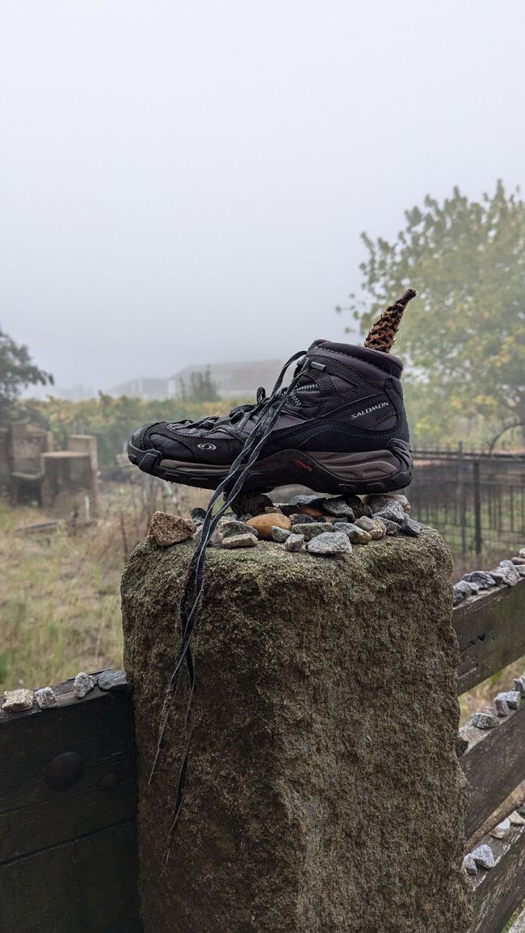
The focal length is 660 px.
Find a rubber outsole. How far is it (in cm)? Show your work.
Position in the image: (296, 470)
Endpoints: (131, 459), (411, 470)
Span in the image = √((411 - 131)² + (470 - 459)²) = 280 px
Actual span ≈ 29.5 cm
Depth = focal length · actual span / span in the image = 660 · 29.5 / 280 = 69.5 cm
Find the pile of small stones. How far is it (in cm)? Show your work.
Position in the image: (296, 522)
Endpoints: (150, 528), (417, 522)
Span in the image = √((417 - 150)² + (528 - 522)²) = 267 px
Actual span ≈ 27.2 cm
Depth = focal length · actual span / span in the image = 660 · 27.2 / 267 = 67.2 cm
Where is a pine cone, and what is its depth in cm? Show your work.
Position in the image: (388, 324)
Endpoints: (373, 349), (411, 288)
Span in the image = √((411 - 373)² + (349 - 288)²) = 72 px
Actual span ≈ 8.1 cm
Depth = focal length · actual span / span in the image = 660 · 8.1 / 72 = 74.2 cm
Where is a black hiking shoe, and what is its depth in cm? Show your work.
Position in the image: (296, 430)
Endpoints: (131, 461), (403, 411)
Span in the image = √((403 - 131)² + (461 - 411)²) = 277 px
Actual span ≈ 28.9 cm
Depth = focal length · actual span / span in the image = 660 · 28.9 / 277 = 68.9 cm
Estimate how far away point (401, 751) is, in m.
0.657
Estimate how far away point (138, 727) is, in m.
0.651
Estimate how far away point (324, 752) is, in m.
0.584
